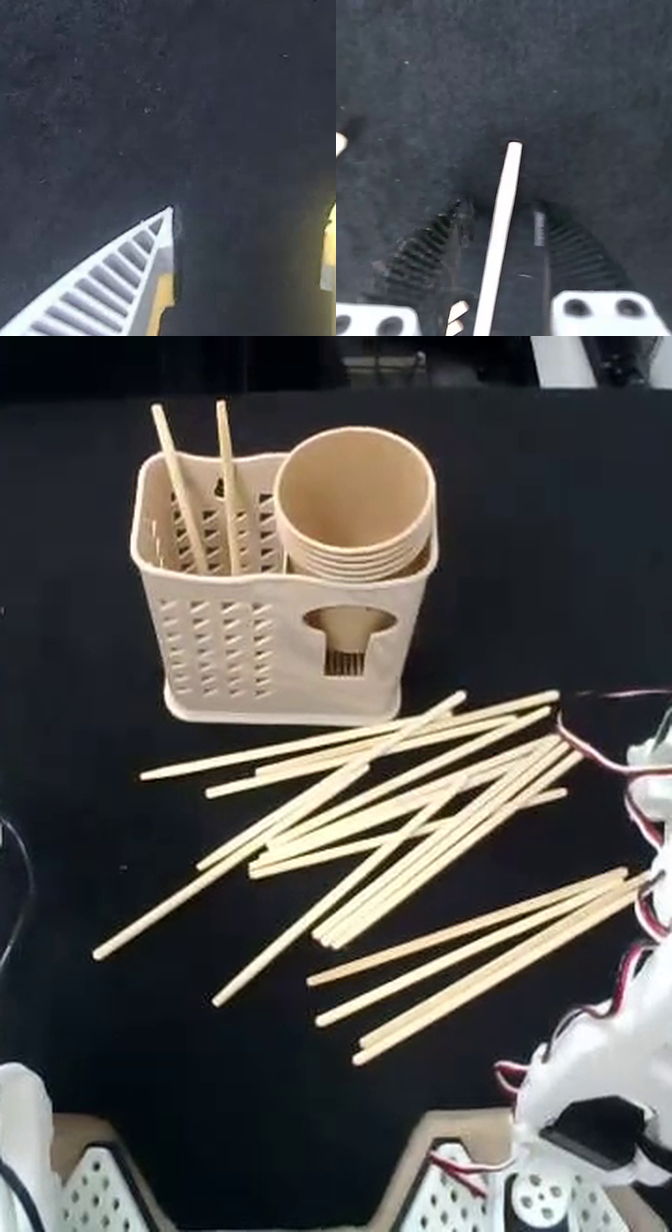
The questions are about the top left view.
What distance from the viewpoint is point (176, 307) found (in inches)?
7.61

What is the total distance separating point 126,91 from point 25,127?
35 millimetres

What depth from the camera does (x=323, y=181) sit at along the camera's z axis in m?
0.21

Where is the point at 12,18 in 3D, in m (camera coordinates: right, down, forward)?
(-0.052, -0.051, 0.206)

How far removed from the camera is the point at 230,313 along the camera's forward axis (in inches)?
7.68

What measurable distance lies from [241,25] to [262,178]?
59mm

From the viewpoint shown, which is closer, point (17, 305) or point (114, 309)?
point (114, 309)

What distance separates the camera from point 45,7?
0.684 ft

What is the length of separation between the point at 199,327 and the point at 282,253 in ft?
0.12

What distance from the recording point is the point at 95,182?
0.20m

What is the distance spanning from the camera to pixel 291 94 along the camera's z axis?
21.5cm

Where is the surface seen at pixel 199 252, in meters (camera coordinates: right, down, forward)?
(0.010, 0.028, 0.198)

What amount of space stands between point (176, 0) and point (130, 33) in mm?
22

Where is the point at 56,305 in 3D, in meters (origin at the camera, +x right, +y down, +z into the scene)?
(-0.017, 0.021, 0.097)

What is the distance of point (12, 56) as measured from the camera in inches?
8.01

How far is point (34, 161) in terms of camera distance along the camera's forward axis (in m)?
0.20

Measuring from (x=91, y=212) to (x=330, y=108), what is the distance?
9.5 centimetres

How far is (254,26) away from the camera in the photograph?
219 mm

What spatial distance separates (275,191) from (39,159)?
0.263ft
